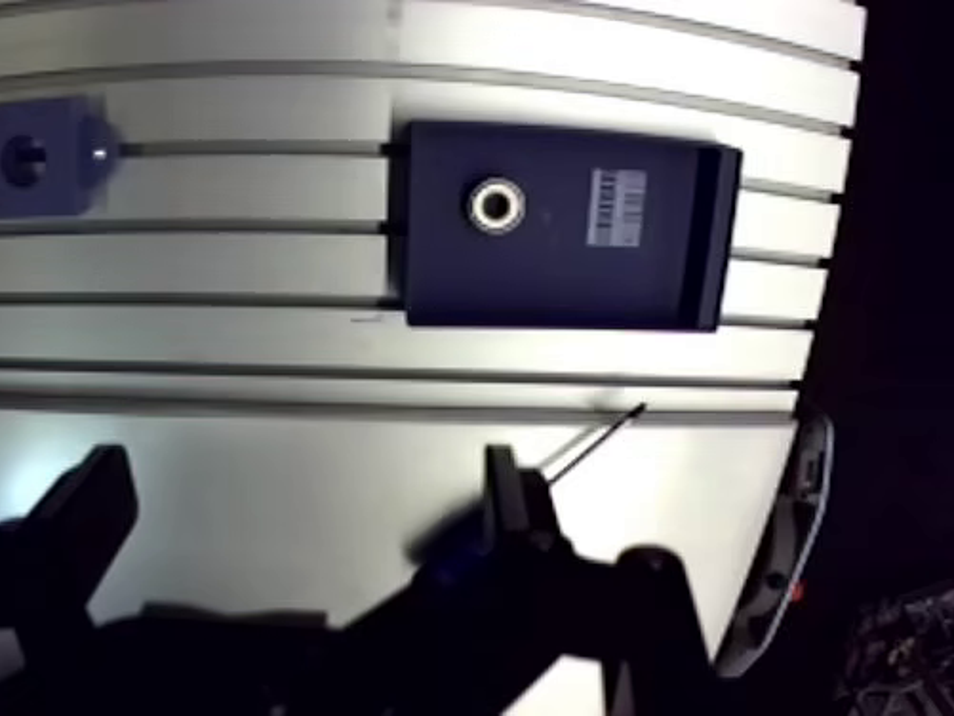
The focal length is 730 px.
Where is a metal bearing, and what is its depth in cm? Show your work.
Pixel: (497, 200)
Edge pixels: (496, 178), (496, 235)
Size in the image = 235 - 178 = 57 px
True size: about 3.5 cm
Depth = focal length * true size / size in the image = 730 * 3.5 / 57 = 44.8 cm
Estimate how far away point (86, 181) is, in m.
0.408
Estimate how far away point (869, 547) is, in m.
1.893
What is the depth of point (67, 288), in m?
0.449
